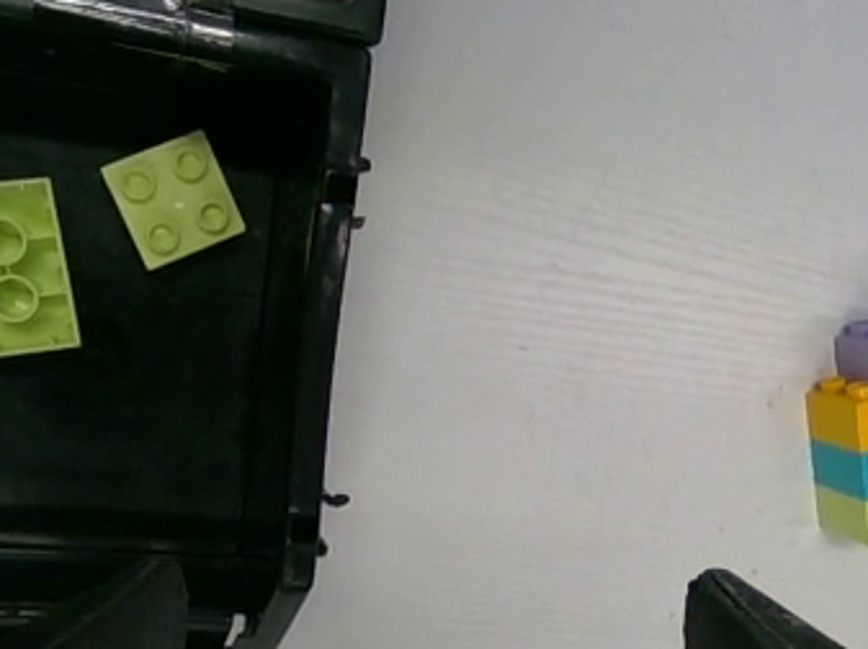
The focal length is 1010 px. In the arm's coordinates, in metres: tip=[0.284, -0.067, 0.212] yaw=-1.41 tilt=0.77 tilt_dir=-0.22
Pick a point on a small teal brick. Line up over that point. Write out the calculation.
Small teal brick: pixel (866, 475)
Where the gripper would land: (284, 457)
Error right in the image: about 0.221 m
Error up in the image: about -0.024 m
Image right, in the arm's axes = (cos(yaw), sin(yaw)) = (cos(-1.41), sin(-1.41)) = (0.160, -0.987)
Image up, in the arm's axes = (-sin(yaw), cos(yaw)) = (0.987, 0.160)
Move = error right * image right + error up * image up = 0.221 * (0.160, -0.987) + (-0.024) * (0.987, 0.160) = (0.012, -0.222) m
Goal = tip + move = (0.284, -0.067) + (0.012, -0.222) = (0.296, -0.289) m
Distance to move = sqrt(0.012^2 + (-0.222)^2) = 0.222 m
Lined up already (within 0.02 m)? 0.222 >= 0.02, so no
